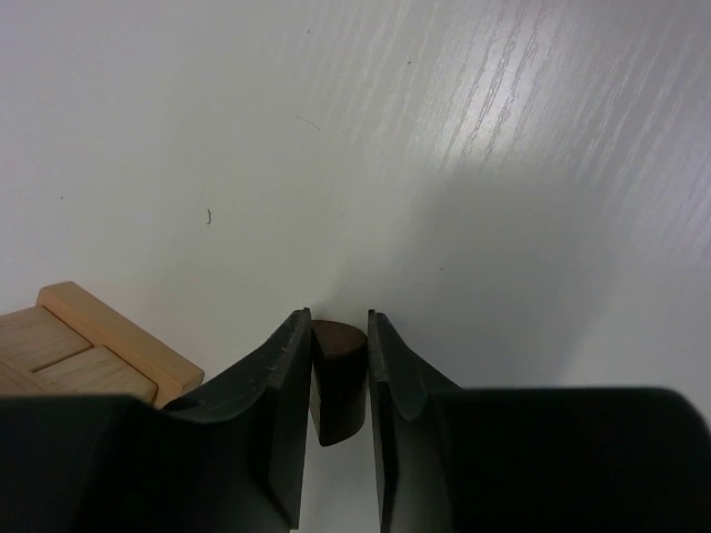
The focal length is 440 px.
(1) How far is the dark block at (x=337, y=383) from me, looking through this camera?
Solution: 13.4 cm
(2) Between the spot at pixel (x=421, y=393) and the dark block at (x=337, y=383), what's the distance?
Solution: 6.1 cm
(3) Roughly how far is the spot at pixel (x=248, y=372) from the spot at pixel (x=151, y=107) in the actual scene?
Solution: 12.1 cm
